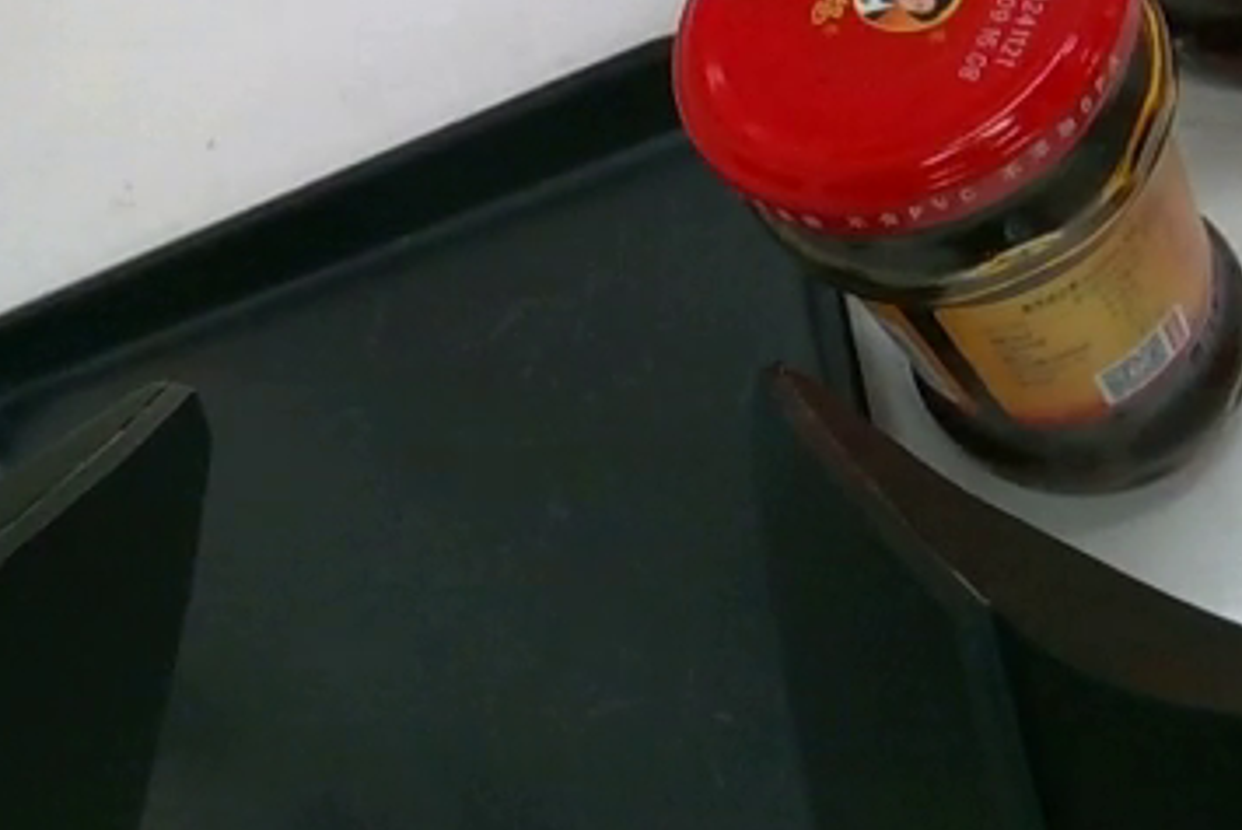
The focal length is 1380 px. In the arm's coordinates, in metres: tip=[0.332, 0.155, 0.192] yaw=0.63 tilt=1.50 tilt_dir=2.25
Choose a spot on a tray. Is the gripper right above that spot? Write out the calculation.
Tray: pixel (481, 789)
Where the gripper would land: (971, 751)
Gap right in the image ≈ -0.112 m
Gap up in the image ≈ 0.007 m (measured in the arm's xy plane; from this camera angle, the point appears below the landing spot)
Image right, in the arm's axes = (cos(yaw), sin(yaw)) = (cos(0.63), sin(0.63)) = (0.808, 0.589)
Image up, in the arm's axes = (-sin(yaw), cos(yaw)) = (-0.589, 0.808)
Move = gap right × image right + gap up × image up = -0.112 × (0.808, 0.589) + 0.007 × (-0.589, 0.808) = (-0.095, -0.060) m
Goal = tip + move = (0.332, 0.155) + (-0.095, -0.060) = (0.237, 0.095) m
Length of the move = √((-0.095)² + (-0.060)²) = 0.112 m
Lined up (within 0.02 m)? 0.112 ≥ 0.02, so no
